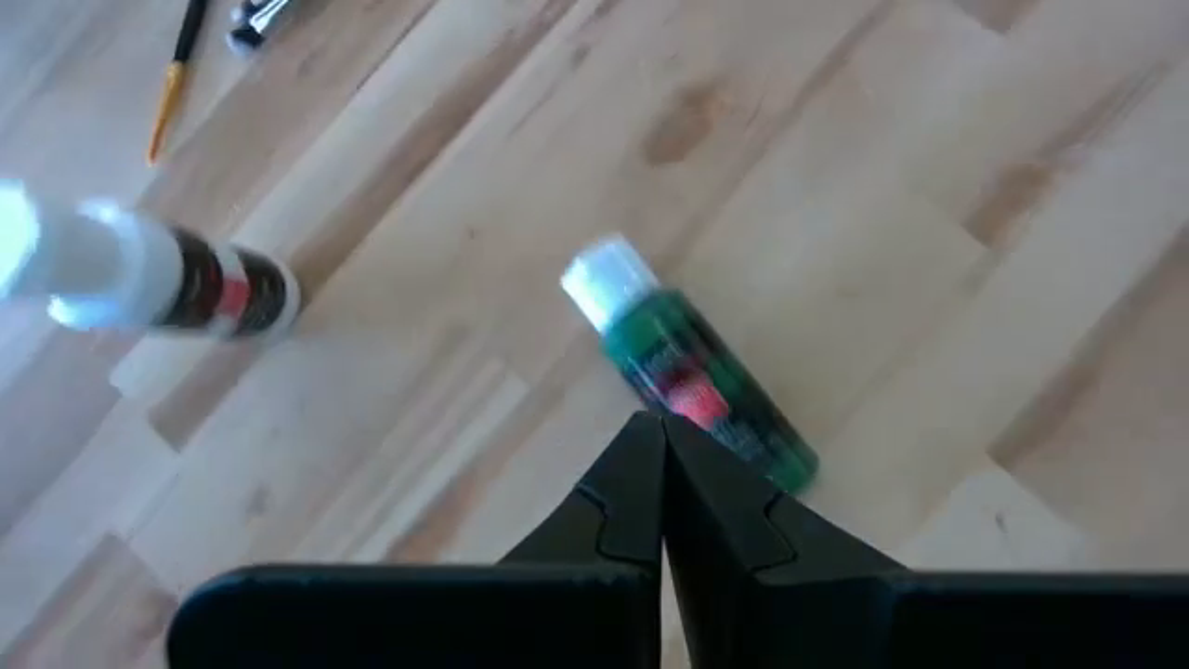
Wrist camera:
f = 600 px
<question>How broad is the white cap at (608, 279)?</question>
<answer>Roughly 2.6 cm</answer>
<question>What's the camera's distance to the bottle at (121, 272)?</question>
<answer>Roughly 15.5 cm</answer>
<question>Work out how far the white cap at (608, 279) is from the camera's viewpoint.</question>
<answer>Roughly 19.5 cm</answer>
